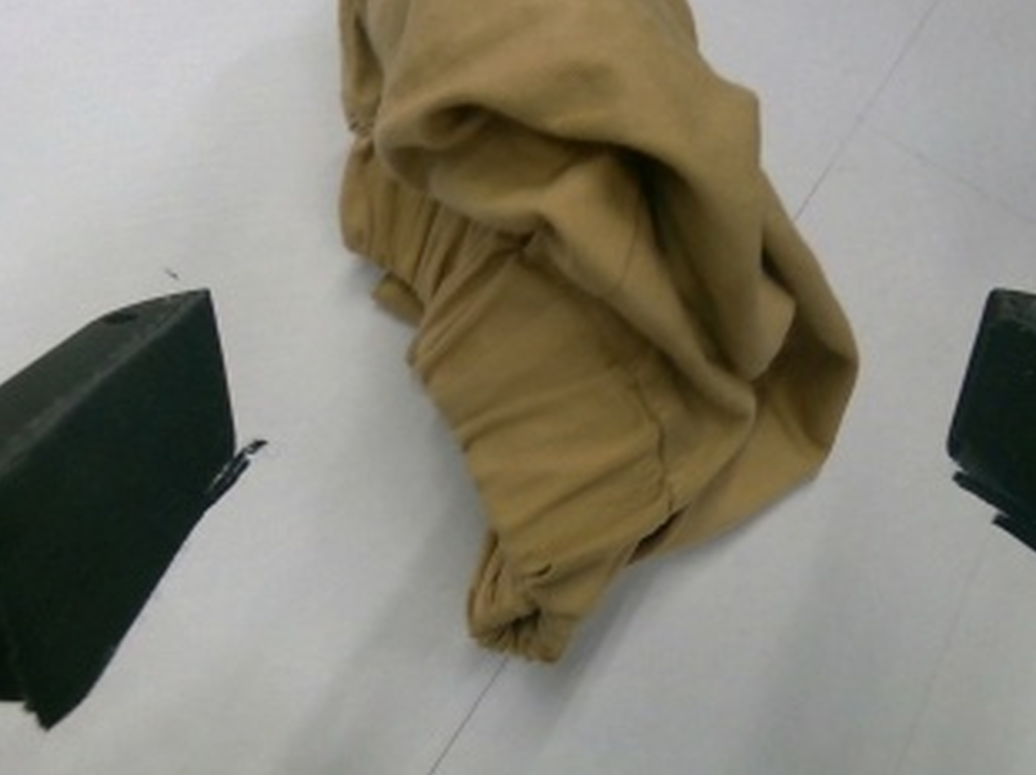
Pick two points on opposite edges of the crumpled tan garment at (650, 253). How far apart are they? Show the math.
Real span ≈ 8.0 cm
Edge pixels: (418, 329), (784, 210)
Span in pixels = √((784 − 418)² + (329 − 210)²) = 385 px
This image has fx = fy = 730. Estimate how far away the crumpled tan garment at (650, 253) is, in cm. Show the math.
Depth = focal length × real span ÷ span in pixels = 730 × 8.0 ÷ 385 = 15.2 cm
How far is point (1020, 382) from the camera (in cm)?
7.8
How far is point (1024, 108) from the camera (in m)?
0.272
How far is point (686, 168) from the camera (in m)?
0.115
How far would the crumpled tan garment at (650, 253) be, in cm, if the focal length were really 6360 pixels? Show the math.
Depth = focal length × real span ÷ span in pixels = 6360 × 8.0 ÷ 385 = 132.2 cm
